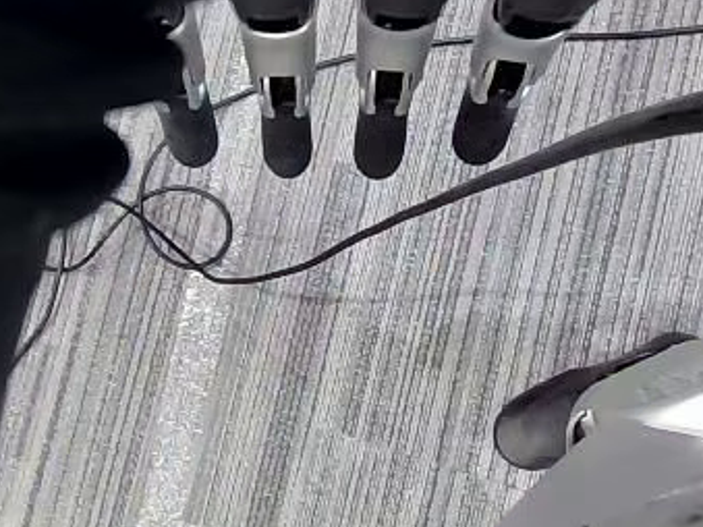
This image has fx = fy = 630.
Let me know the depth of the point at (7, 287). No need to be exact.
Close to 64 millimetres.
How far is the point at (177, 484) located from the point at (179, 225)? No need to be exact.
Just about 274 millimetres.
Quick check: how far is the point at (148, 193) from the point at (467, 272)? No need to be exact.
Roughly 350 millimetres in a straight line.
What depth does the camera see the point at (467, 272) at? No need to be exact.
About 609 millimetres.
